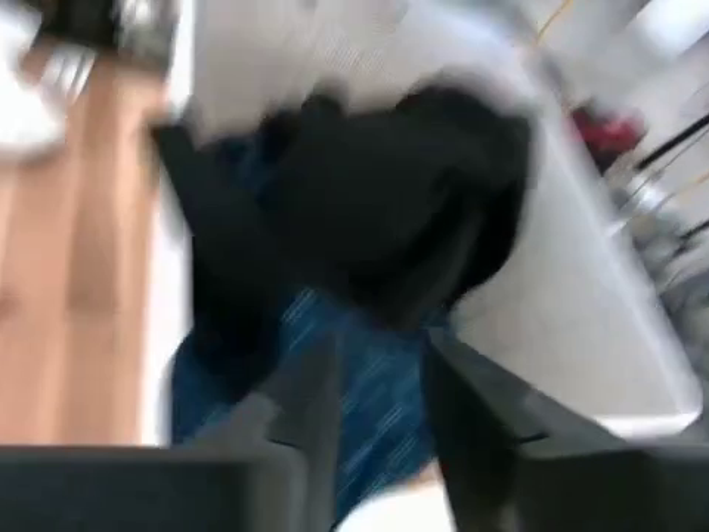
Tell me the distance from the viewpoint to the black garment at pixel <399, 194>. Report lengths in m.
Depth: 0.234 meters.
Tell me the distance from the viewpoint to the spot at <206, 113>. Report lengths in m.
Depth: 0.448 meters.
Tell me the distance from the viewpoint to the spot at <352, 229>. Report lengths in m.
Depth: 0.228 meters.
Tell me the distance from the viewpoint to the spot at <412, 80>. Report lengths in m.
Depth: 0.464 meters.
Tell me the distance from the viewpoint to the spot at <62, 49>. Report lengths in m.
Depth: 0.454 meters.
